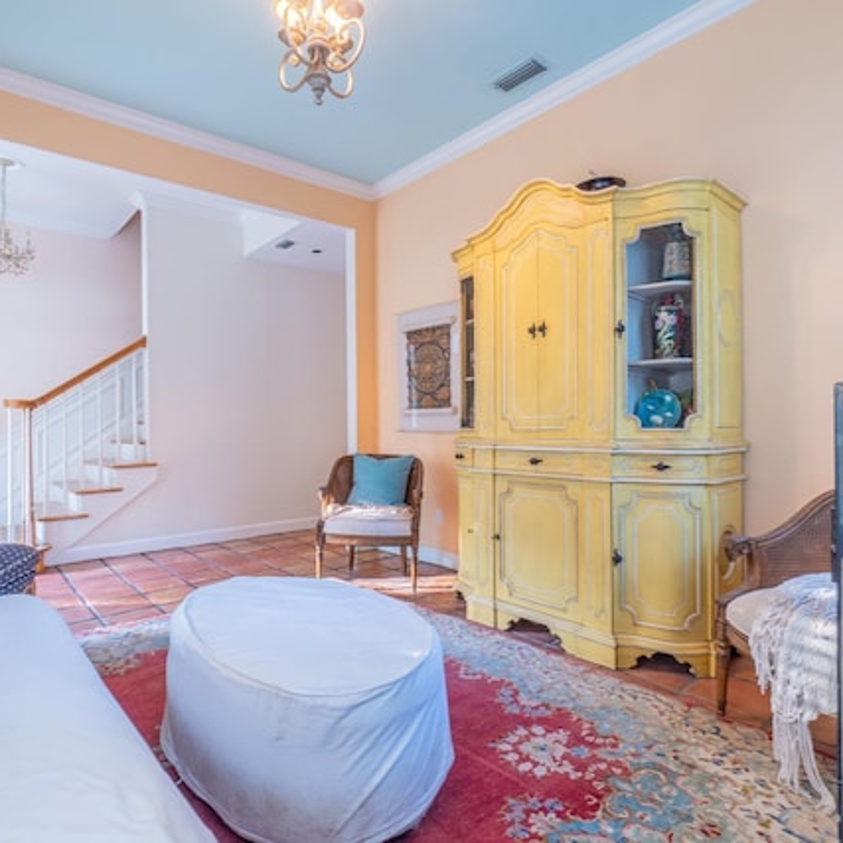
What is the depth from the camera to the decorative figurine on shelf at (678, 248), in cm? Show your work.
Edges: (677, 223), (677, 279)
True span parallel to the image plane ~ 26.0 cm
Span in pixels = 279 - 223 = 56 px
Focal length ~ 550 px
Depth = focal length * true span / span in pixels = 550 * 26.0 / 56 = 255.4 cm
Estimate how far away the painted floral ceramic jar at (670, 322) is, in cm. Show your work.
Edges: (669, 294), (671, 358)
True span parallel to the image plane ~ 31.0 cm
Span in pixels = sqrt((671 - 669)**2 + (358 - 294)**2) = 64 px
Depth = focal length * true span / span in pixels = 550 * 31.0 / 64 = 266.4 cm
